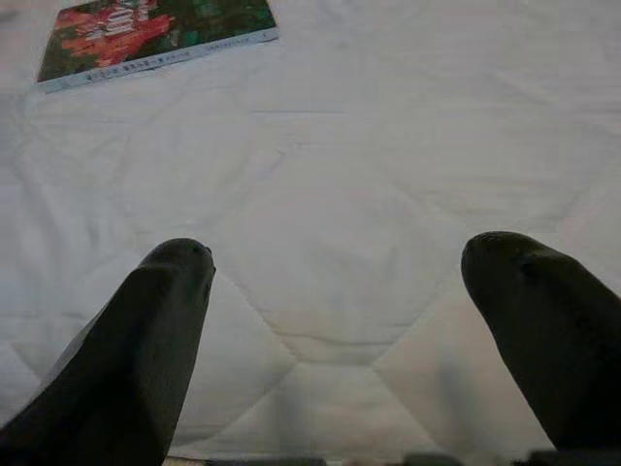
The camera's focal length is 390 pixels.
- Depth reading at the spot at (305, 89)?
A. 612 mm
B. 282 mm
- B
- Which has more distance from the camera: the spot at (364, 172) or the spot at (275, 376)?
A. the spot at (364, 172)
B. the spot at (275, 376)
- A
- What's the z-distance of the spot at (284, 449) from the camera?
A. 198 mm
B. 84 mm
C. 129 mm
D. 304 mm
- A
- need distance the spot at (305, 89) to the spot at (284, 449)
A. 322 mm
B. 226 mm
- B
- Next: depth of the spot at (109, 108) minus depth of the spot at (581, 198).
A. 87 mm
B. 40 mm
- A
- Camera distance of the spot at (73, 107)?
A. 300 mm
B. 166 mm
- A
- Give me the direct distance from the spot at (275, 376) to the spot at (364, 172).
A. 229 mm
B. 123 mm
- B
